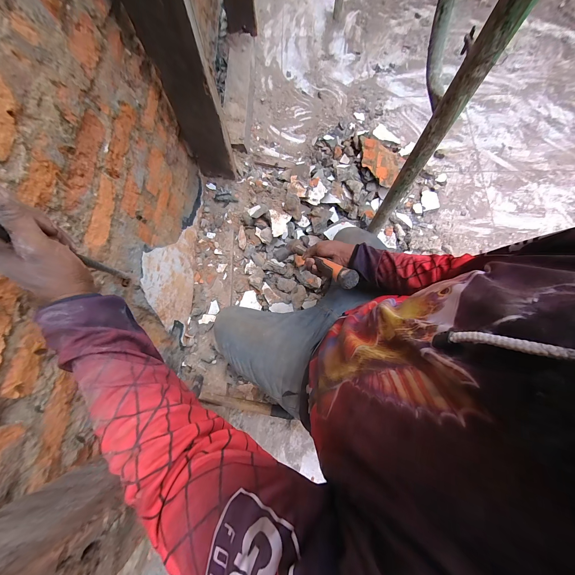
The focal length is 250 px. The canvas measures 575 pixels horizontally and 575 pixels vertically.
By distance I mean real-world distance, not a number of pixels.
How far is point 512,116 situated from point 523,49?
1.306 ft

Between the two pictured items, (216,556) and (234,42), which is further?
(234,42)

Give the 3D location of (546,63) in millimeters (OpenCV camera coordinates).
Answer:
(1149, -996, 1106)

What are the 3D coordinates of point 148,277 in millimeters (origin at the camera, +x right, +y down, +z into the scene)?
(-318, -22, 569)

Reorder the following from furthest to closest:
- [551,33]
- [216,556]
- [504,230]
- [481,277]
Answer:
1. [551,33]
2. [504,230]
3. [481,277]
4. [216,556]

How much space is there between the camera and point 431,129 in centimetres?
45.8

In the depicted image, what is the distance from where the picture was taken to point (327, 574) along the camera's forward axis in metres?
0.137

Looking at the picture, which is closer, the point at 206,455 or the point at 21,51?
the point at 206,455

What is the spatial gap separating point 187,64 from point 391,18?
1.267 metres

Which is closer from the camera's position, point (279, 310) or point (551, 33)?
point (279, 310)

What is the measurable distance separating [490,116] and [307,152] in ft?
2.575

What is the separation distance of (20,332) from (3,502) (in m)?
0.202

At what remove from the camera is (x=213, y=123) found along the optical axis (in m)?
0.679

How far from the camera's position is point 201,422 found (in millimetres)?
285

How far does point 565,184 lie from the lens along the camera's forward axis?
936 mm

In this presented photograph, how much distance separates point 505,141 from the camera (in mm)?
995

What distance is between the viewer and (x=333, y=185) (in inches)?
34.57

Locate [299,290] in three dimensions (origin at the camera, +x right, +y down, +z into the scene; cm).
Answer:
(4.0, 1.0, 82.7)

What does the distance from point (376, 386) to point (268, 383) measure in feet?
1.210

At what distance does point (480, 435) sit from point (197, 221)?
2.849ft

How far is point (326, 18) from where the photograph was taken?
118.8 centimetres

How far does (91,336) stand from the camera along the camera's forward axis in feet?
0.842

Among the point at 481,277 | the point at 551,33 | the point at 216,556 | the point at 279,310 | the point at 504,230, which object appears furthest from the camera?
the point at 551,33
